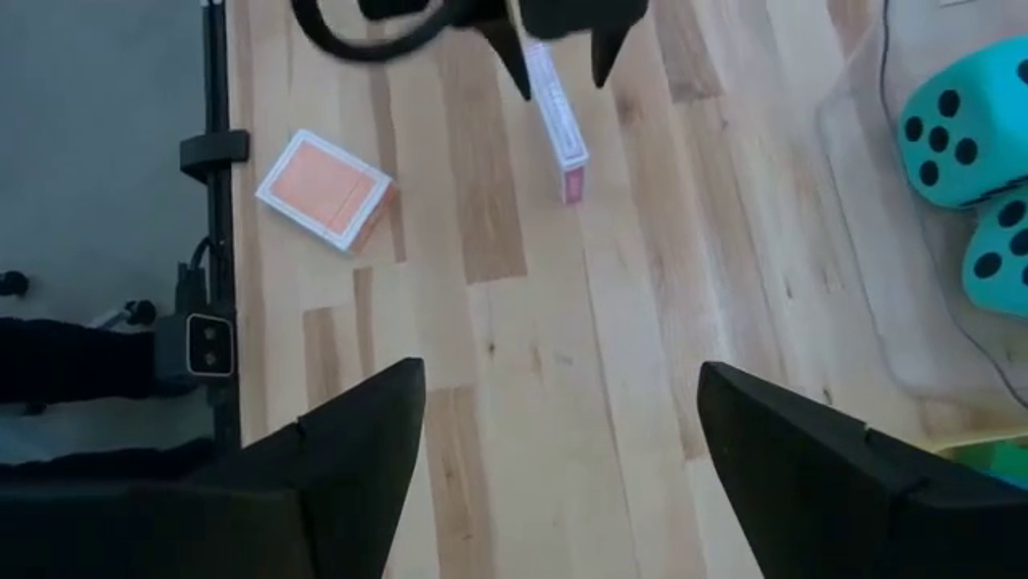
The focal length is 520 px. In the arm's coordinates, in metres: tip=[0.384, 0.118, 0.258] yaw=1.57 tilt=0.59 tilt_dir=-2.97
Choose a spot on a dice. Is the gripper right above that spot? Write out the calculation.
Dice: at (961, 134)
Going straight down, the gripper lands at: (574, 404)
Gap right in the image ≈ 0.240 m
Gap up in the image ≈ 0.159 m
Image right, in the arm's axes = (cos(yaw), sin(yaw)) = (cos(1.57), sin(1.57)) = (0.001, 1.000)
Image up, in the arm's axes = (-sin(yaw), cos(yaw)) = (-1.000, 0.001)
Move = gap right × image right + gap up × image up = 0.240 × (0.001, 1.000) + 0.159 × (-1.000, 0.001) = (-0.159, 0.240) m
Target = tip + move = (0.384, 0.118) + (-0.159, 0.240) = (0.225, 0.358) m
Length of the move = √((-0.159)² + 0.240²) = 0.288 m
Lined up (within 0.02 m)? 0.288 ≥ 0.02, so no
